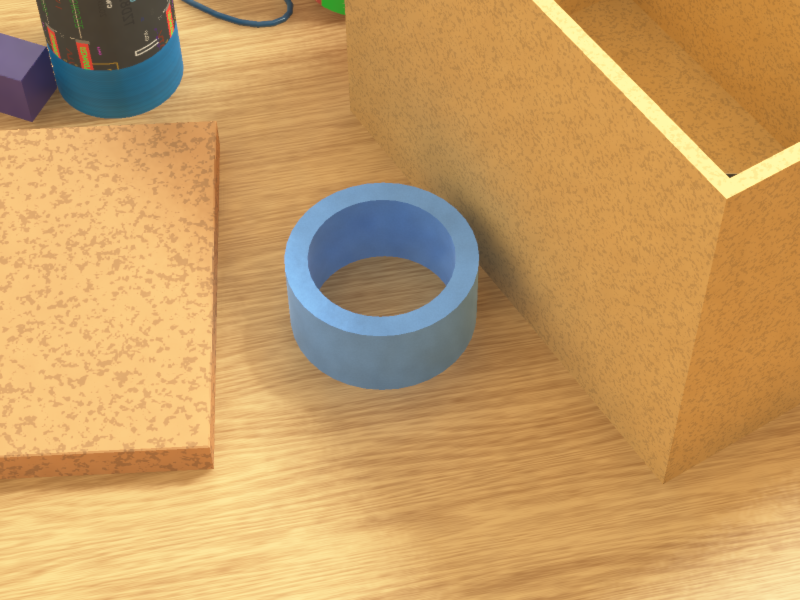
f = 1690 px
Question: Which is at a greater distance from the camera, the spot at (x=56, y=575) or the spot at (x=257, y=35)?
Answer: The spot at (x=257, y=35), it's more distant.

Question: Guess how far the spot at (x=50, y=271) is from the lens.
Answer: I'd estimate 89.6 cm.

Question: is the spot at (x=679, y=131) further away than 47 cm from cam
Yes or no?
Answer: yes

Question: Does the spot at (x=88, y=133) fall at a range of less than 200 cm from the camera? Yes or no?
Answer: yes

Question: The spot at (x=365, y=101) — depth?
Answer: Somewhere near 96.4 cm.

Question: How far is the spot at (x=50, y=271) located from the spot at (x=56, y=575)?
Answer: ~17.0 cm

Question: Length of the straight line joining the spot at (x=90, y=264) and the spot at (x=365, y=101)?
Answer: Just about 18.5 cm.

